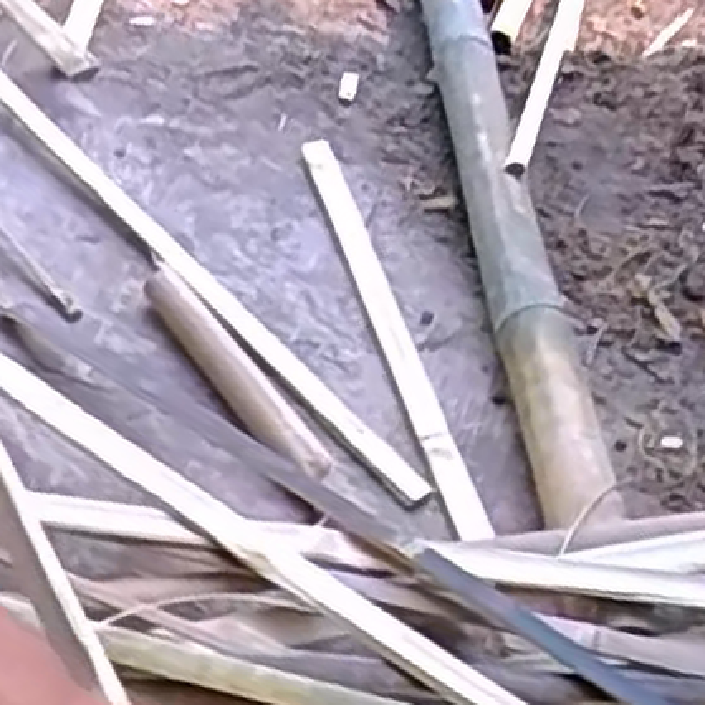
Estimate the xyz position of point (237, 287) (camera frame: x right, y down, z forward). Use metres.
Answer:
(-0.100, -0.057, 1.115)

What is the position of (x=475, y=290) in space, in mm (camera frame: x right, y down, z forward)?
(109, -55, 1117)

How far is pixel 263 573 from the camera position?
2.633ft

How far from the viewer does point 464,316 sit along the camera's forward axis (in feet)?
3.60

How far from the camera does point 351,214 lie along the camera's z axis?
118.8cm

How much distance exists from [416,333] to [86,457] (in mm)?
334

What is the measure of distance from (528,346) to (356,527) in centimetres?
24.1

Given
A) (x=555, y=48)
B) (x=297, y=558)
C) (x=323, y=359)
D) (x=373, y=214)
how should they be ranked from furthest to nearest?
(x=555, y=48) → (x=373, y=214) → (x=323, y=359) → (x=297, y=558)

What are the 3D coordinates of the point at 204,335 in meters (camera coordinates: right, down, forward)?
(-0.121, -0.014, 1.054)

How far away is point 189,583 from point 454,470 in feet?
0.81

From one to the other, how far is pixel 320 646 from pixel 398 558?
3.02 inches

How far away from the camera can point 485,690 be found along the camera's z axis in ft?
2.39

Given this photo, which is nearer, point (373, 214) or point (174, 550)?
point (174, 550)

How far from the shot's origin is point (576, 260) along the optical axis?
1.17 meters

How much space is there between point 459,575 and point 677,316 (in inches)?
16.42

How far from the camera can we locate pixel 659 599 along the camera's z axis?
81.9 cm

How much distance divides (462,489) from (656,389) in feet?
0.68

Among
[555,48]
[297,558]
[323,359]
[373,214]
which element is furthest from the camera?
[555,48]

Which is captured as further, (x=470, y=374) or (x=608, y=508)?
(x=470, y=374)

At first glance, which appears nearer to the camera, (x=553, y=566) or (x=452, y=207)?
(x=553, y=566)

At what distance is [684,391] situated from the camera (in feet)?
3.46

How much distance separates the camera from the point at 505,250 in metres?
1.10

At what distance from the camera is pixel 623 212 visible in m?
1.25
